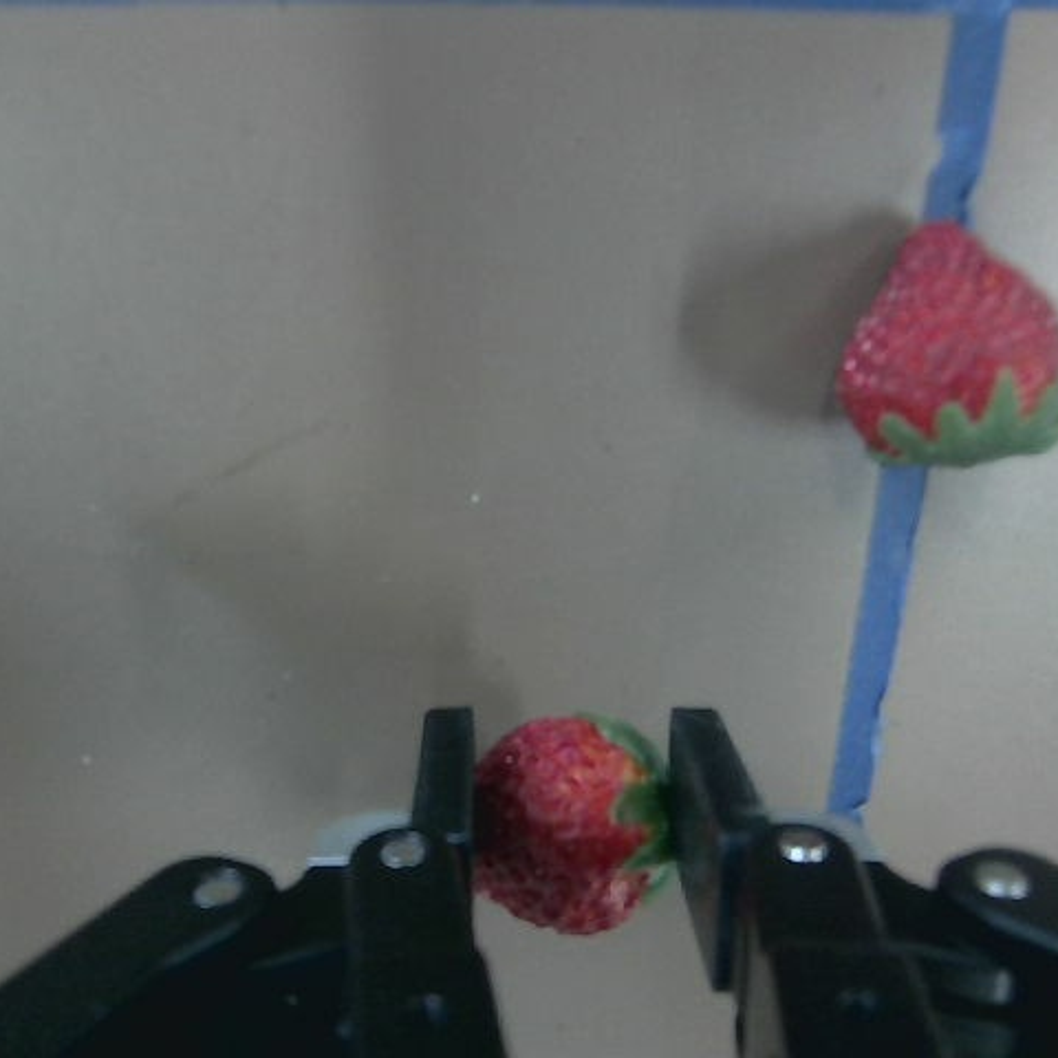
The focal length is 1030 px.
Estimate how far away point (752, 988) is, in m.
0.102
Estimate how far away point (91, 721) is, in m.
0.150
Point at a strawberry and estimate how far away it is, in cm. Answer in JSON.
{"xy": [955, 362], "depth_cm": 14.2}
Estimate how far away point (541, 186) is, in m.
0.140
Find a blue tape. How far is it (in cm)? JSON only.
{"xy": [959, 175], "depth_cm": 15.9}
